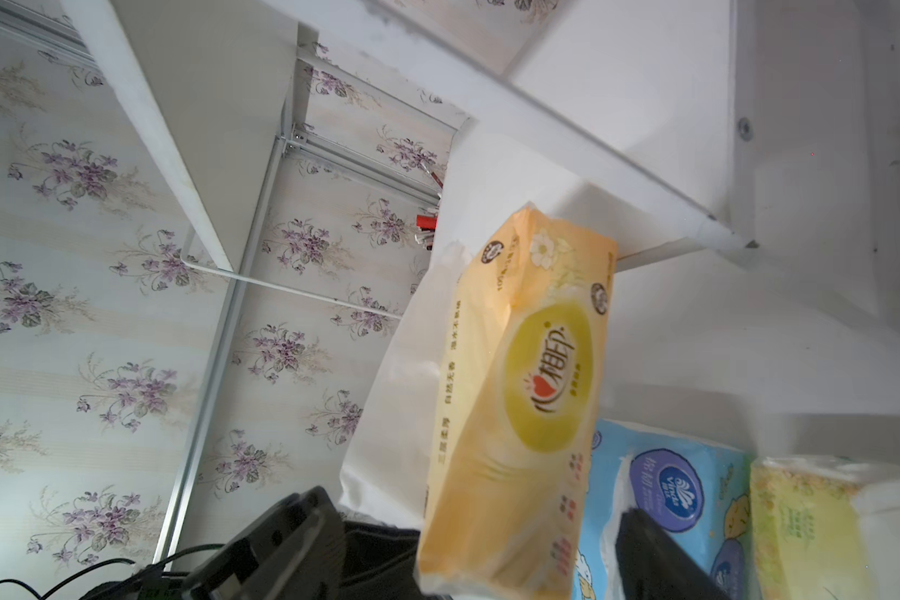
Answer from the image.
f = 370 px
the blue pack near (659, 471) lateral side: right
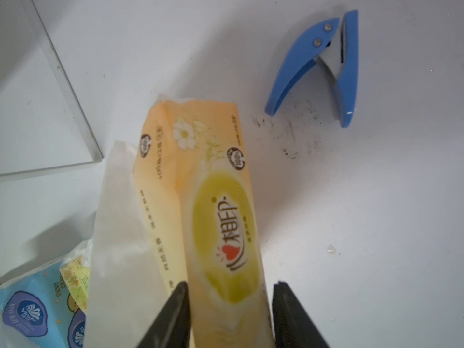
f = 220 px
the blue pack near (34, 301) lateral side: left
